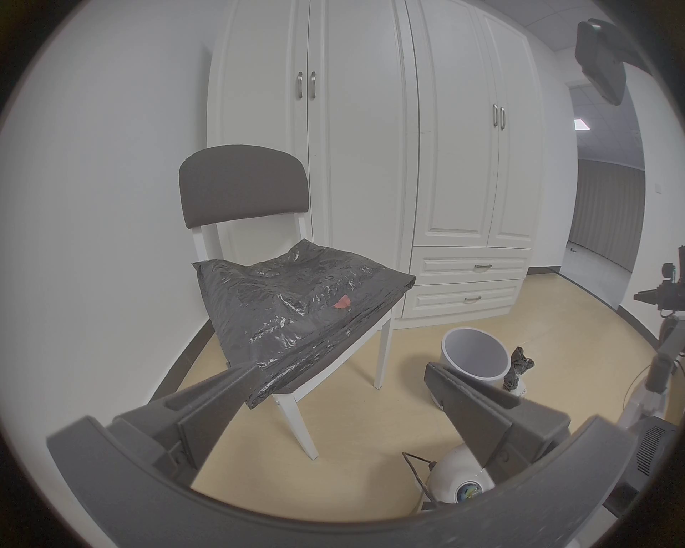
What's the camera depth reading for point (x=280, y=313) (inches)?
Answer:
Approximately 10.1 inches.
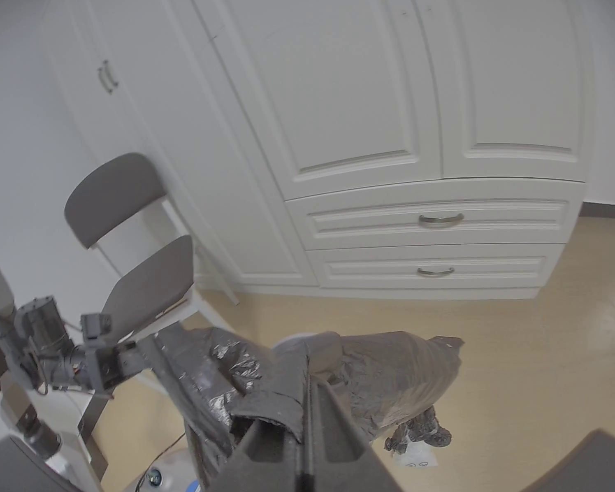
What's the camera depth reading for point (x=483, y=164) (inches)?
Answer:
Approximately 14.5 inches.
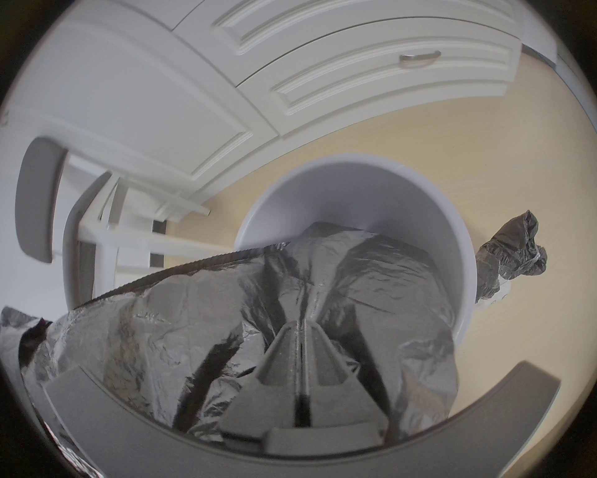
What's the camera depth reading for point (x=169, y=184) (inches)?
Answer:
Approximately 19.2 inches.
